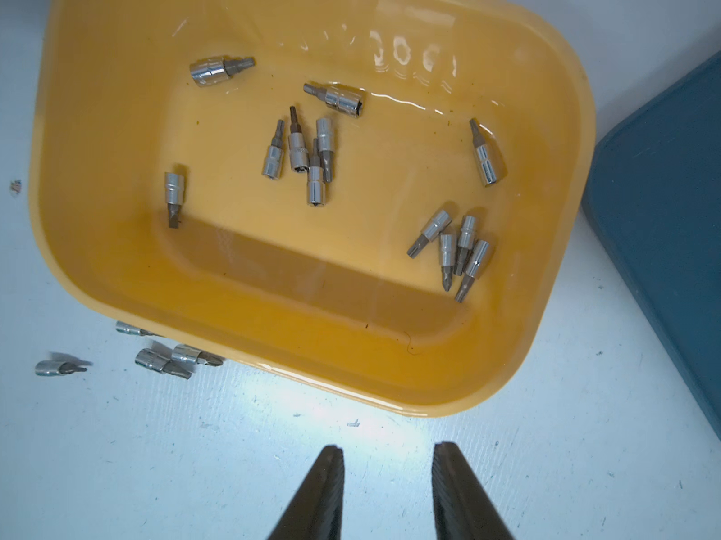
**Question:** I'm trying to tell which is farther from the camera, the spot at pixel (549, 106) or the spot at pixel (126, 247).
**Answer:** spot at pixel (126, 247)

**Question:** I'm trying to tell which is farther from the camera, the spot at pixel (94, 128) or the spot at pixel (167, 472).
**Answer:** spot at pixel (167, 472)

**Question:** Tell me if the spot at pixel (380, 505) is nearer to the camera than 9.2 centimetres. Write 1 for yes and 0 for no.
**Answer:** 0

**Question:** How far is the spot at pixel (418, 164) from where the picture was taken in centimetres?
**Answer:** 19

**Question:** need distance the spot at pixel (126, 247) to the spot at pixel (549, 106)
Give it in centimetres.
**Answer:** 25

**Question:** How far away from the viewer does the spot at pixel (312, 394) sit in centimetres?
**Answer:** 21

**Question:** Could you tell me how far apart the spot at pixel (380, 505) and the spot at pixel (94, 128) really are in centimetres?
**Answer:** 28

